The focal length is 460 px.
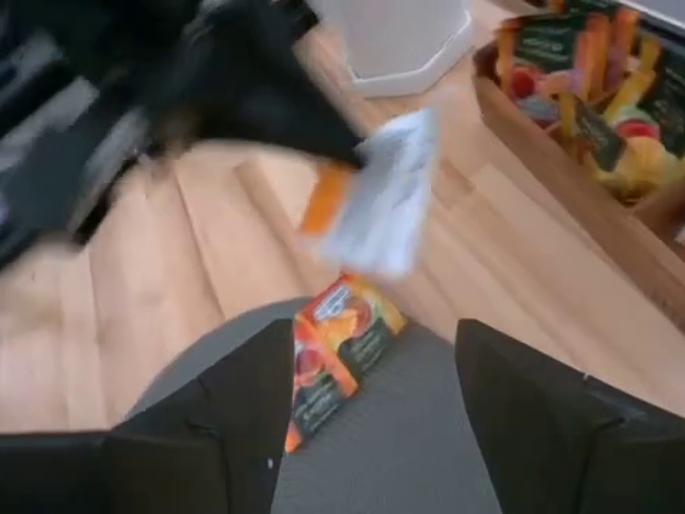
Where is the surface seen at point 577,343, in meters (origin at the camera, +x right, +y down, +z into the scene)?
(0.138, 0.051, 0.273)

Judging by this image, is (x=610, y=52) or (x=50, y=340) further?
(x=50, y=340)

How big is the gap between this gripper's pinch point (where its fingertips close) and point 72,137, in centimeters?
10.8

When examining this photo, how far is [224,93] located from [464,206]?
0.232 meters

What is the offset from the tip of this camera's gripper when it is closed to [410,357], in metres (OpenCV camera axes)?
(0.036, 0.048, 0.201)

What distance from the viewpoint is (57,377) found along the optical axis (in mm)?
456

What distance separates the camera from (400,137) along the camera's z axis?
0.575ft

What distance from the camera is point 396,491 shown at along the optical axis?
27.5cm

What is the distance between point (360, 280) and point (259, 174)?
18.9cm

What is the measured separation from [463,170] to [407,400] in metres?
0.183

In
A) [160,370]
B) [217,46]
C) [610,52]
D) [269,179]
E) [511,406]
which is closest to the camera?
[511,406]

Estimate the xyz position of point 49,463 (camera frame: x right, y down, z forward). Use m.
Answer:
(-0.022, 0.015, 0.034)

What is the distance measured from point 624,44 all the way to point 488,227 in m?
0.136

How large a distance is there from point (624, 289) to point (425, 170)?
0.188m

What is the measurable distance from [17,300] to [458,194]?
1.750ft

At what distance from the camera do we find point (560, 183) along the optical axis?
300 millimetres

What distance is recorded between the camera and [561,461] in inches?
2.63

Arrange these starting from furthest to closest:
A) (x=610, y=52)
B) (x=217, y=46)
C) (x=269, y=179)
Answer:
(x=269, y=179) → (x=610, y=52) → (x=217, y=46)

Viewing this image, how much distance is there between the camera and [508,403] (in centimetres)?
8.2

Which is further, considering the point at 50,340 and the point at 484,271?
the point at 50,340

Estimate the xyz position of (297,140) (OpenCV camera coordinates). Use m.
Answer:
(-0.018, -0.045, 0.181)

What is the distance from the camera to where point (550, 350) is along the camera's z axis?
27.7cm

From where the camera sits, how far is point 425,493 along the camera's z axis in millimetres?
267

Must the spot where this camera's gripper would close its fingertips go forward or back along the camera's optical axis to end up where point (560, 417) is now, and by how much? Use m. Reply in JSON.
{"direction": "back", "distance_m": 0.042}

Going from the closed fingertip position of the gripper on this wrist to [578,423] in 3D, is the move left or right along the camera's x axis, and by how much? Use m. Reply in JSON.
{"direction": "right", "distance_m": 0.023}

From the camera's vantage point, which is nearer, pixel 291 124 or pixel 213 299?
pixel 291 124

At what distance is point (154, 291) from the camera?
1.493 ft
